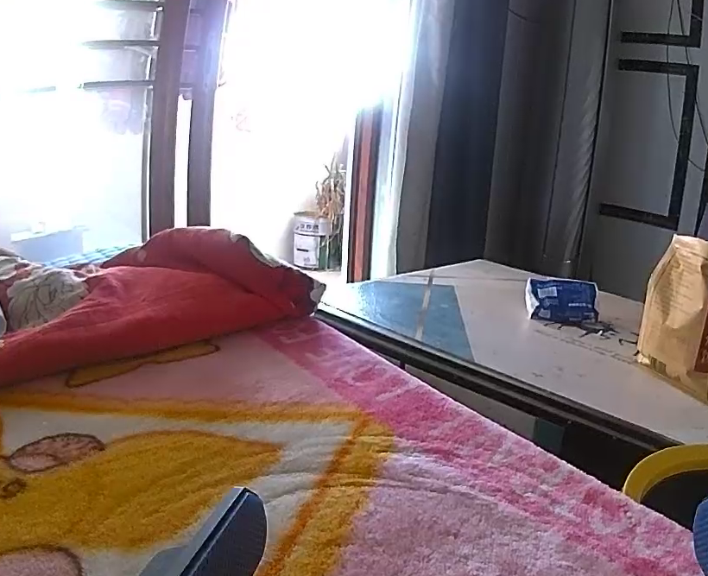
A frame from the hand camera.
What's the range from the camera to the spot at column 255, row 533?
0.103 metres

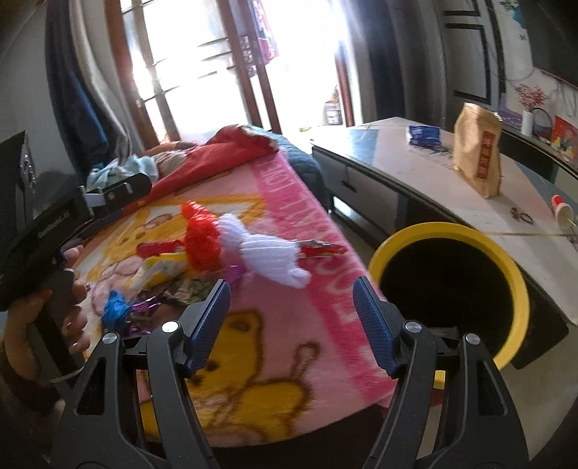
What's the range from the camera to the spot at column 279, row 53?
1.777 metres

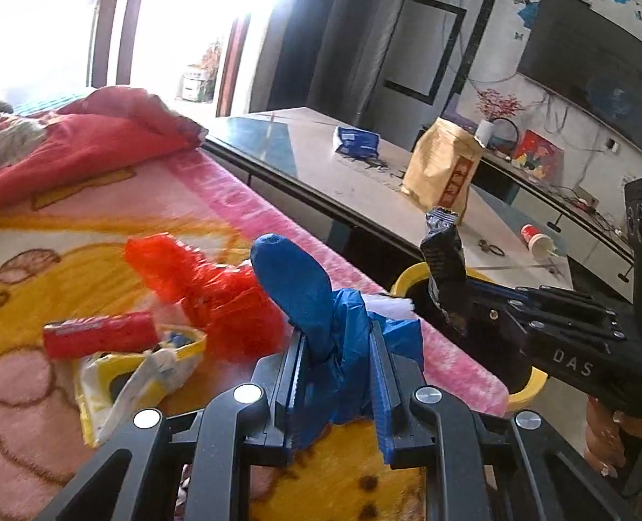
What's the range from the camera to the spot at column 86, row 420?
0.150 metres

